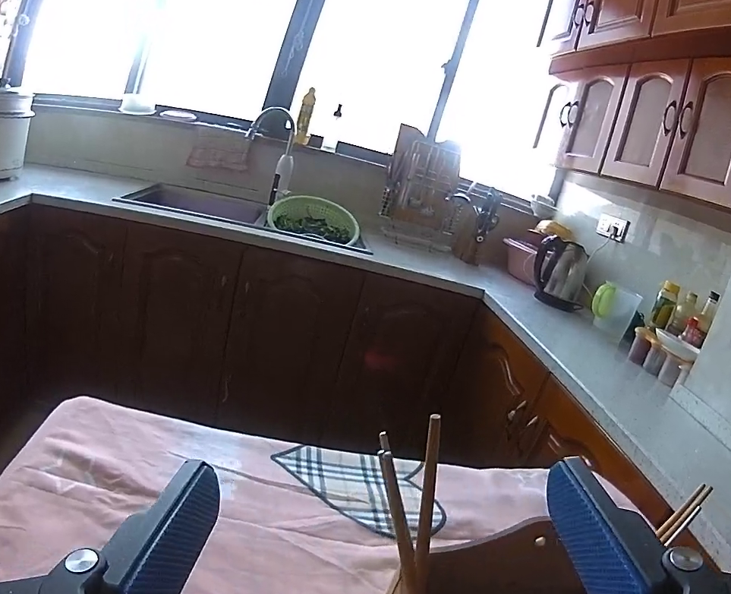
Estimate how far from the lens the spot at pixel (429, 345) is. (in meters) No need to be exact.
=> 1.5 m
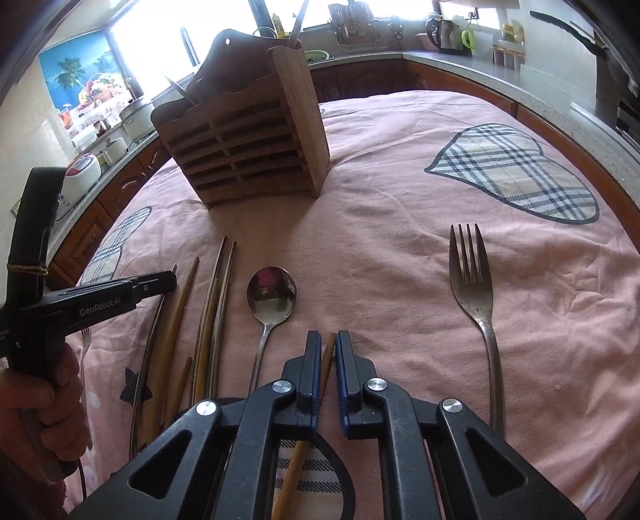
Estimate how far from the lens the spot at pixel (333, 394) is. (in meters) No need to be exact.
=> 0.1 m
